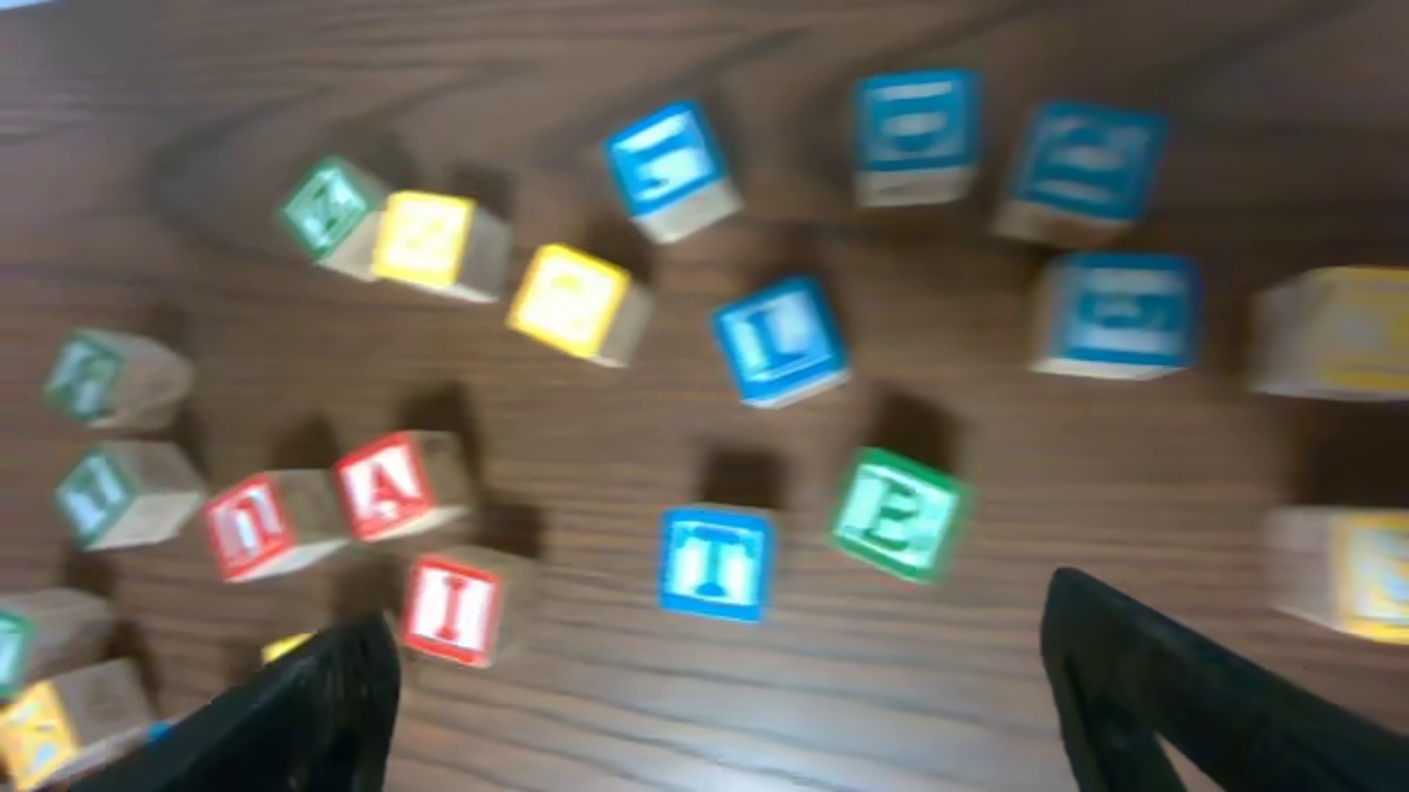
### If someone slid the yellow-topped end cube near (428, 218) over to the green-topped cube near (903, 502), would it travel up or down in the frame?
Down

### Imagine someone sliding the yellow-topped end cube near (428, 218) over to the green-topped cube near (903, 502). Right or left, in the image?
Right

### The yellow cube near (580, 309) is fixed in place; which horizontal direction should the green-topped cube near (903, 502) be shifted to reach it?
Left

### Does the green-topped cube near (903, 502) exceed the width that fits between gripper fingers opened to 0.8 in?
Yes

### Quick check: is the yellow cube near (580, 309) narrow enough for fingers that open to 0.8 in?
No

